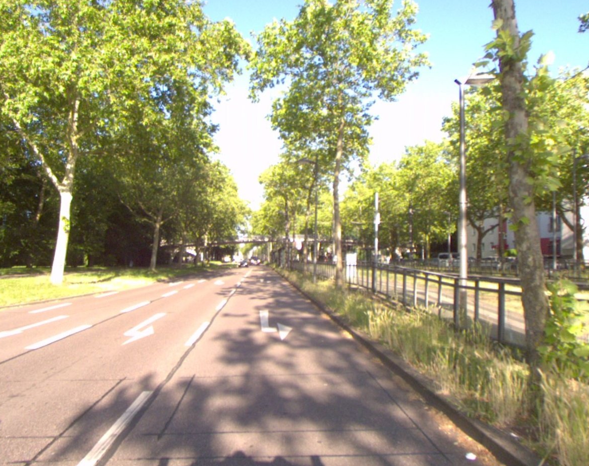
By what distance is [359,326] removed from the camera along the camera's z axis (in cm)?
963

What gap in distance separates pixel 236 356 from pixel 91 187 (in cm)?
4939

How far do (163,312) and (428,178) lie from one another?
33.3m

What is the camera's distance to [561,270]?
23105 millimetres

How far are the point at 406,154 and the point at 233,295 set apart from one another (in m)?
28.9

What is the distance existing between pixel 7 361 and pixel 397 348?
262 inches

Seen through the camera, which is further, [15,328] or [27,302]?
[27,302]

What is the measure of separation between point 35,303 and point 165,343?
10.4m

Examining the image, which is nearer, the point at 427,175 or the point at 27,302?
the point at 27,302

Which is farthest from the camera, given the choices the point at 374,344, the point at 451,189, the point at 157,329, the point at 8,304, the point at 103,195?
the point at 103,195

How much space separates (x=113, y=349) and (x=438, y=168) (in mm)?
38694

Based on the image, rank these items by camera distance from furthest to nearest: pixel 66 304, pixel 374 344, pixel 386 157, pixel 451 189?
pixel 386 157, pixel 451 189, pixel 66 304, pixel 374 344

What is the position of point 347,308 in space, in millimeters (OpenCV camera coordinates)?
(1110, 1735, 10485)

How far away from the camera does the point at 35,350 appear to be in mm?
8319

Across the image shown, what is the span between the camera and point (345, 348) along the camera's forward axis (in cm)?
828

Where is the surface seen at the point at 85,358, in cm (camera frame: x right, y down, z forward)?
(-380, 225, 771)

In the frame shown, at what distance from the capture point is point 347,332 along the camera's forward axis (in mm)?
9230

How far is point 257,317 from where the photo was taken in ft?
41.2

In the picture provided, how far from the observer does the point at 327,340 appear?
29.6ft

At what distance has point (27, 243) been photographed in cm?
3691

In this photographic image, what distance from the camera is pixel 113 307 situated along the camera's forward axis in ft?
52.3

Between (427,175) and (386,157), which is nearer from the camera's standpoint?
(427,175)

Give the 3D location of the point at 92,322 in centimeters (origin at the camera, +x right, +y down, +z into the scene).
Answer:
(-579, 251, 1219)
